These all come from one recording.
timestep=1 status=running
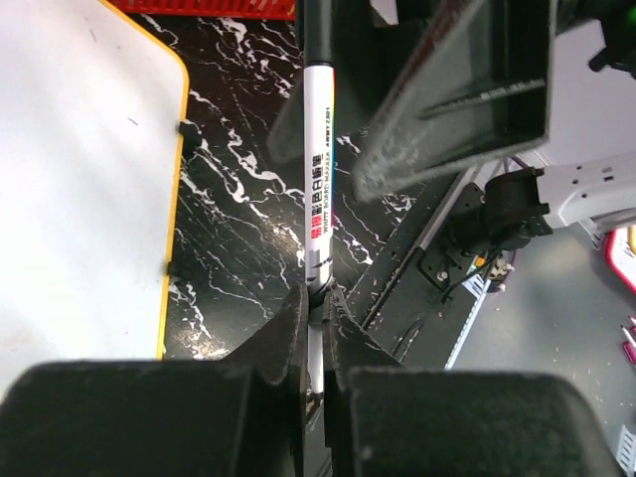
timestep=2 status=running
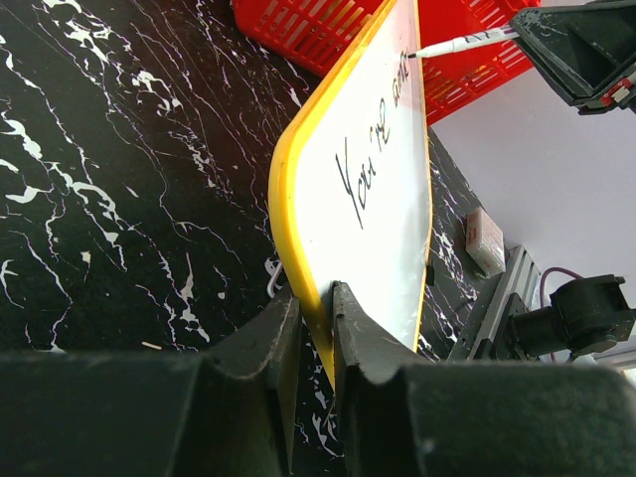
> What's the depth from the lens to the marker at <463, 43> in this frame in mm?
~293mm
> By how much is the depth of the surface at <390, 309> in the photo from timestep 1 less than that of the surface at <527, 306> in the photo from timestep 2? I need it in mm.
144mm
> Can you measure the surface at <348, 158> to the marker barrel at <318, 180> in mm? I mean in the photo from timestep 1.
~416mm
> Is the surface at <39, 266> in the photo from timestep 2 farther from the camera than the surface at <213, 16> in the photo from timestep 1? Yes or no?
no
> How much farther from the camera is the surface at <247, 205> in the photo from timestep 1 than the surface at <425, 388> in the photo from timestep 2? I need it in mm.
421mm
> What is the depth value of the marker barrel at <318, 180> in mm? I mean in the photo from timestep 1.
~135mm
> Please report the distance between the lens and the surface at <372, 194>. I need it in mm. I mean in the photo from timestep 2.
~200mm
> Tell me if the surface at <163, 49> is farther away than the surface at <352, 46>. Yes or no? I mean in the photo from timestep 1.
yes
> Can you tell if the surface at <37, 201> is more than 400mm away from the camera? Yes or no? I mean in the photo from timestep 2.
no
